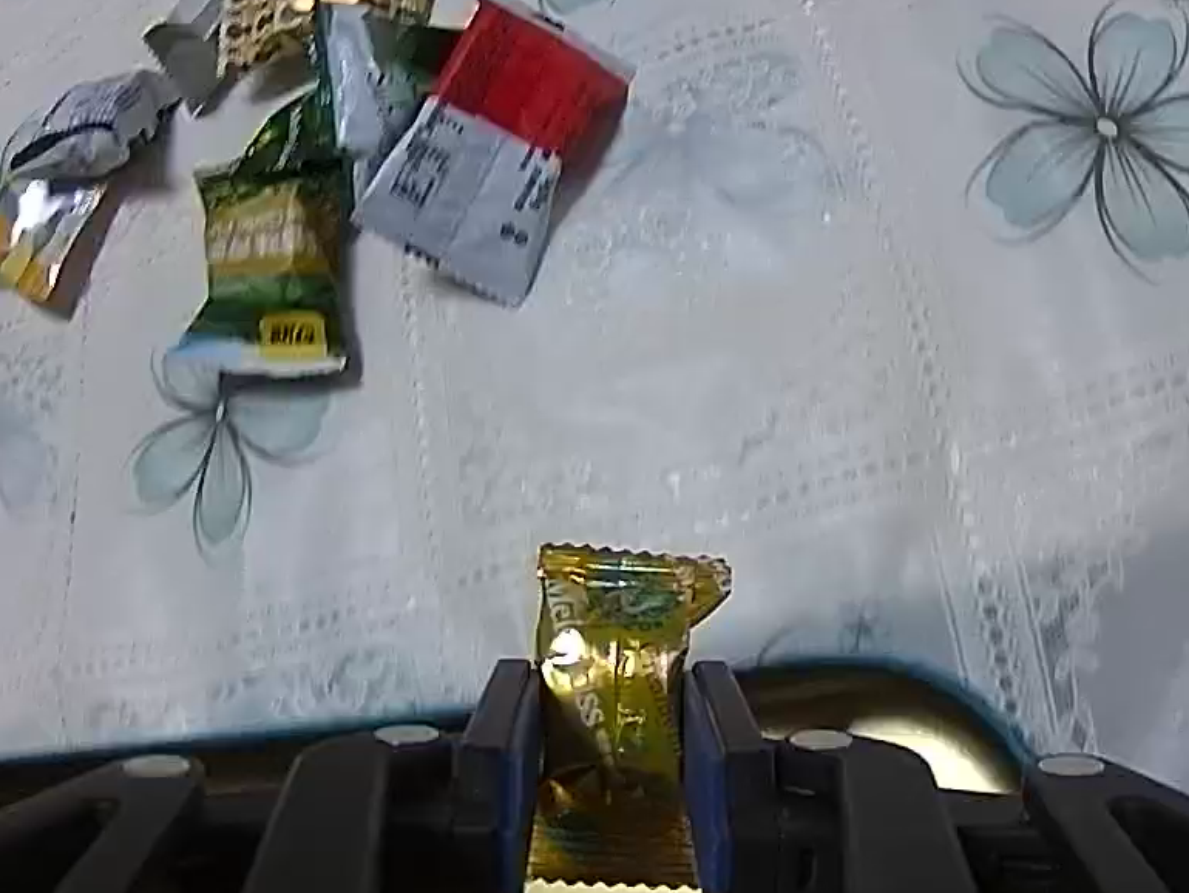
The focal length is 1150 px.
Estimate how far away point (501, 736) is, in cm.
11.1
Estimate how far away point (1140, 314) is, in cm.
23.5
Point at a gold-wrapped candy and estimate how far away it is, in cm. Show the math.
Position in the image: (612, 708)
Opposite edges: (620, 881), (634, 550)
Span in the image = sqrt((634 - 620)^2 + (881 - 550)^2) = 331 px
Actual span ≈ 4.3 cm
Depth = focal length * actual span / span in the image = 1150 * 4.3 / 331 = 14.9 cm
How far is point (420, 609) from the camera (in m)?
0.270
